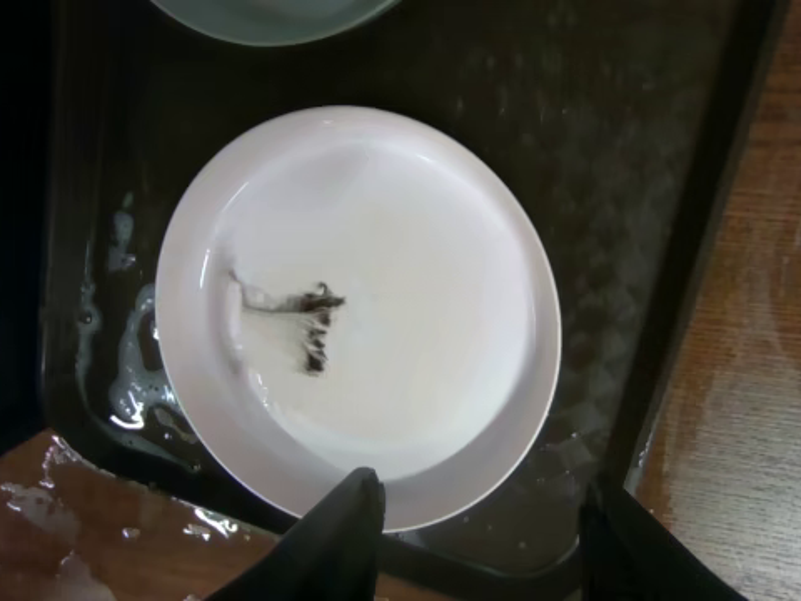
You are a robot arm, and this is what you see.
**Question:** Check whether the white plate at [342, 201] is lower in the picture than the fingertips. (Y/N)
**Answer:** N.

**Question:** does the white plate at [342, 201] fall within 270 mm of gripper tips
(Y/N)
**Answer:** Y.

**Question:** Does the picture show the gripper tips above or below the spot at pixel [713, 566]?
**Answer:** Above.

